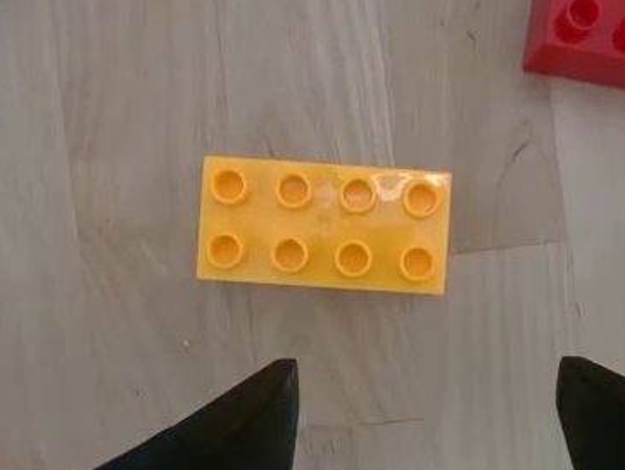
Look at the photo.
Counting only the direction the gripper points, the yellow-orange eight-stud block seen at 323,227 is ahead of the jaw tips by 4.0 centimeters.
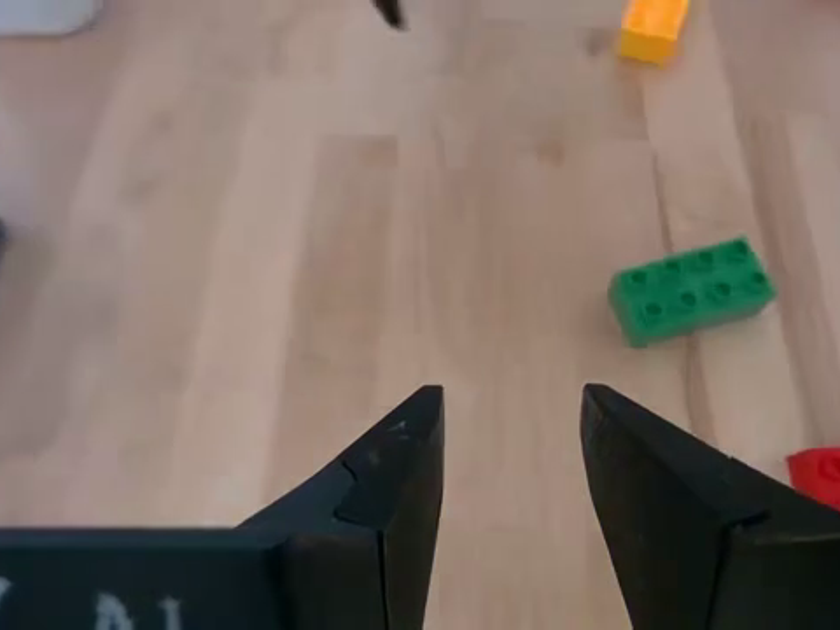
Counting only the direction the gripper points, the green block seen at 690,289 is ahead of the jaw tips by 14.2 centimeters.
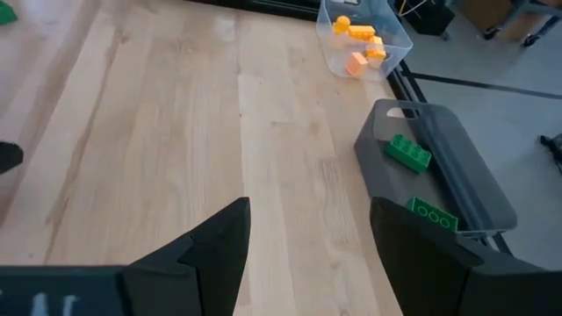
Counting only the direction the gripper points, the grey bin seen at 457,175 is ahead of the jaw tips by 27.5 centimeters.
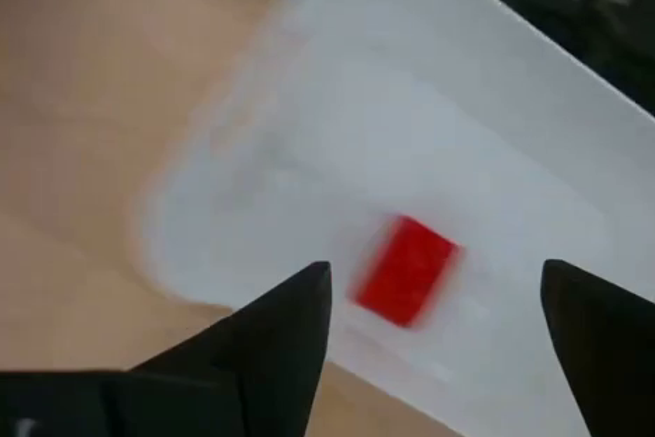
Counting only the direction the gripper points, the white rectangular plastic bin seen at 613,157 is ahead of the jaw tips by 14.0 centimeters.
